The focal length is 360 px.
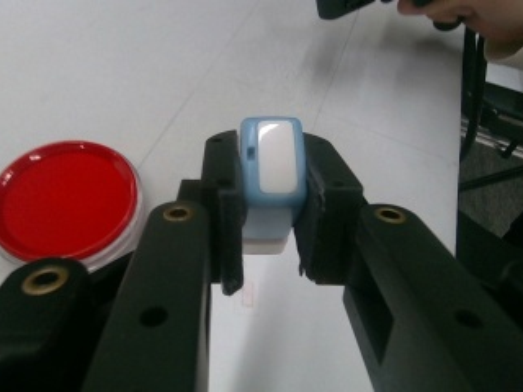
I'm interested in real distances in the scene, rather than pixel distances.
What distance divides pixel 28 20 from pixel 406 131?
0.316 m

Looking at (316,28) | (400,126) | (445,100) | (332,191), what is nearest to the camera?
(332,191)

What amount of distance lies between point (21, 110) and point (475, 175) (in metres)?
1.296

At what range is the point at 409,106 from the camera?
293 mm

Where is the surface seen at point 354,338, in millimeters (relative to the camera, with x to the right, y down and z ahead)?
(46, 72, 182)

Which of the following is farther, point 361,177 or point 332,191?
point 361,177

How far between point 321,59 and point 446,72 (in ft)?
0.385

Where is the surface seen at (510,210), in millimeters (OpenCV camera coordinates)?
(791, 44, 1171)

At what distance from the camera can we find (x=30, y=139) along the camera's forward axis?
0.213 meters

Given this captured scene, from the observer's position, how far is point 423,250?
0.069 metres

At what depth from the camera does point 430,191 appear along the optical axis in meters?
0.245

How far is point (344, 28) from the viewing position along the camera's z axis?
0.342 metres

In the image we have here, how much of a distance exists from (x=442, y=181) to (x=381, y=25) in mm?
191

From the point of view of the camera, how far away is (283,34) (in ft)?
1.054

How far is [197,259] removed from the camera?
65 mm

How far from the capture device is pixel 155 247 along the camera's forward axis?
0.067 meters

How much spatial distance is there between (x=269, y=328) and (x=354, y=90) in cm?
20.4

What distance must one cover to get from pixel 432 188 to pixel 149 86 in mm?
214

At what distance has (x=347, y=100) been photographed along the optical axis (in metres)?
0.285

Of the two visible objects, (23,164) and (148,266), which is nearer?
(148,266)

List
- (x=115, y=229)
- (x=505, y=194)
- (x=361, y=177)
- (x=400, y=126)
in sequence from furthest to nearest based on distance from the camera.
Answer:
(x=505, y=194) → (x=400, y=126) → (x=361, y=177) → (x=115, y=229)

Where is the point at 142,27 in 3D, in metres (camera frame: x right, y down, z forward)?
(-0.102, -0.146, 0.296)

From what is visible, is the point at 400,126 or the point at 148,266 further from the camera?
the point at 400,126
